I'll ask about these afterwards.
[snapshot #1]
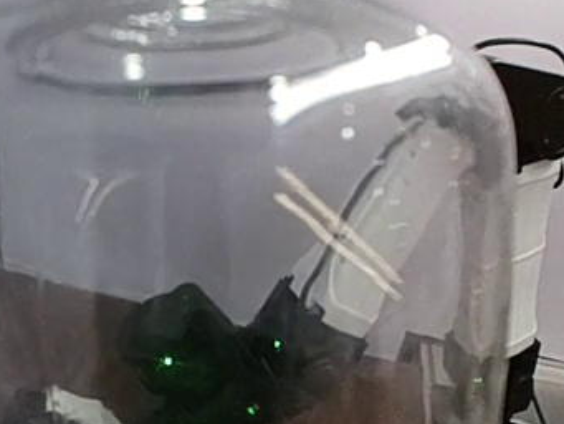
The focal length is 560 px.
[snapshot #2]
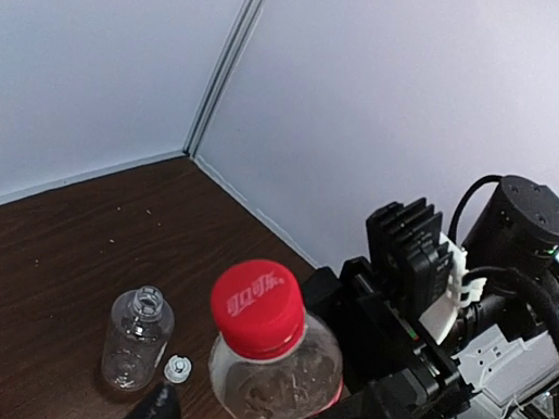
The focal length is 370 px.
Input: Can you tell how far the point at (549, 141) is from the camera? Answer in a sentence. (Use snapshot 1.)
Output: Measured from the camera, the point at (549, 141) is 37.1 cm away.
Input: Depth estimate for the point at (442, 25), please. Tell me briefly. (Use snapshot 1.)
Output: The point at (442, 25) is at a depth of 64.1 cm.
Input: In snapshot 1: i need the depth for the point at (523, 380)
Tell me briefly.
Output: The point at (523, 380) is at a depth of 48.9 cm.
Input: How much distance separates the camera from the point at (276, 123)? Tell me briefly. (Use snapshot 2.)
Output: The depth of the point at (276, 123) is 80.7 cm.
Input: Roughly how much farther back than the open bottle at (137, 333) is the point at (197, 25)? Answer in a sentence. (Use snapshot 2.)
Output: The camera's distance to the point at (197, 25) is greater than its distance to the open bottle at (137, 333) by 34.5 cm.
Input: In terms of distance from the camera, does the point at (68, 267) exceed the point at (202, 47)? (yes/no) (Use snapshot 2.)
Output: No.
